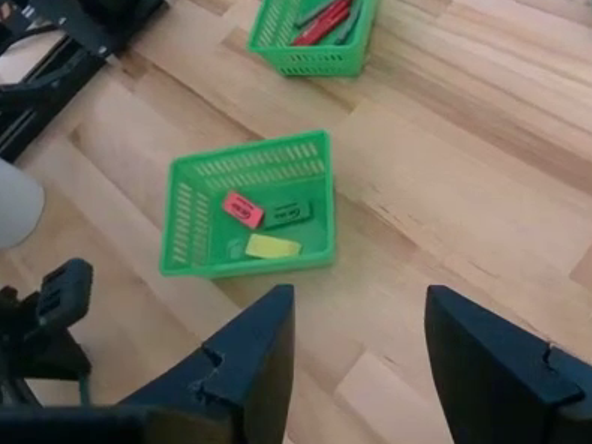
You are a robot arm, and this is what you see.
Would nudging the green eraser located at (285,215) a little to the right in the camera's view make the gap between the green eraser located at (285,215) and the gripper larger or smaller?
smaller
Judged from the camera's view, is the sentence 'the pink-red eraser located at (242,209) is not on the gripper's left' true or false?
false
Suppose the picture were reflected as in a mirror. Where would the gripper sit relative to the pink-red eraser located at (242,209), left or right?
left
